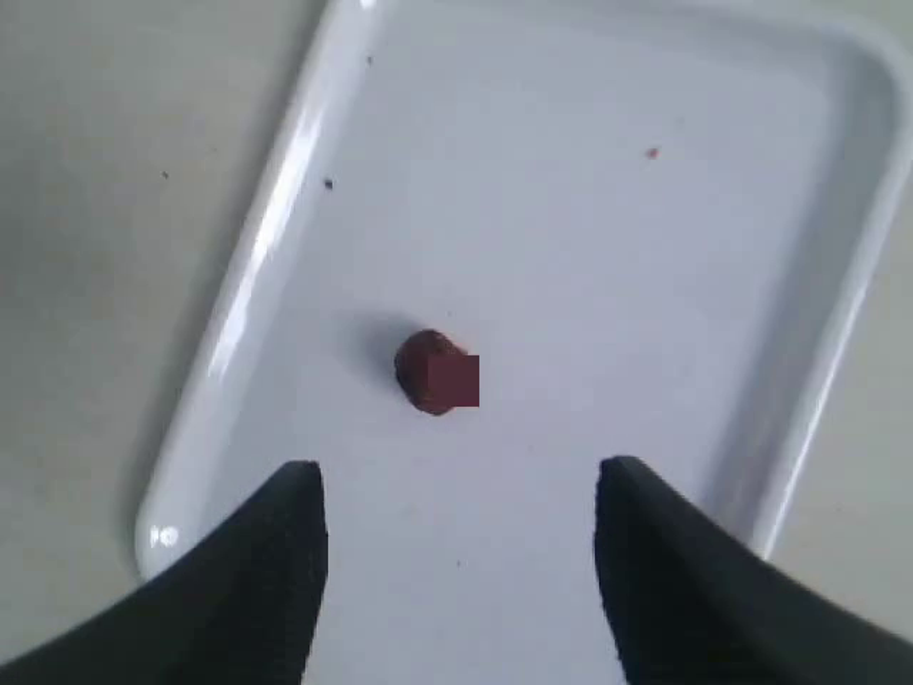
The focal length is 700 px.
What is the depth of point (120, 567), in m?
0.270
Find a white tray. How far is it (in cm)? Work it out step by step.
Position in the image: (654, 310)
Edge pixels: (246, 228), (809, 436)
Apparent span = √((809 - 246)² + (436 - 228)²) = 600 px
Physical span ≈ 19.3 cm
Depth = focal length · physical span / apparent span = 700 · 19.3 / 600 = 22.5 cm
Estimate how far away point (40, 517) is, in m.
0.282
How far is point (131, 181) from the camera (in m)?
0.281
